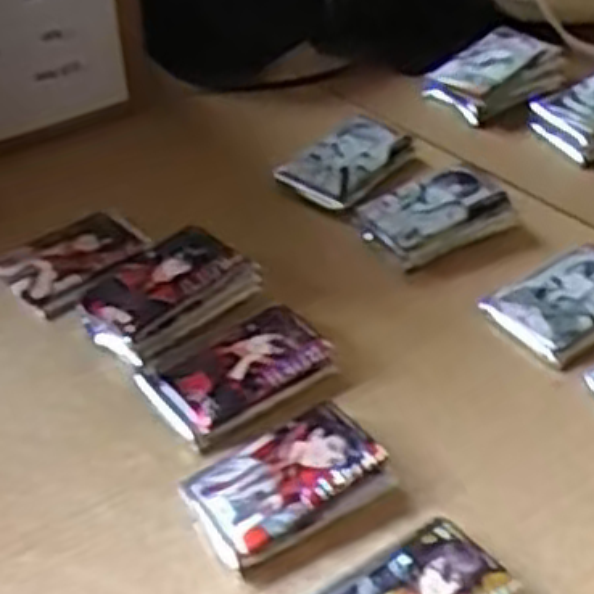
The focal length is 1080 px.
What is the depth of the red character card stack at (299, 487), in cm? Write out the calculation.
Opposite edges: (203, 535), (373, 438)
Actual size: about 9.4 cm
Size in the image = sqrt((373 - 203)^2 + (535 - 438)^2) = 196 px
Distance from the camera = focal length * actual size / size in the image = 1080 * 9.4 / 196 = 51.8 cm
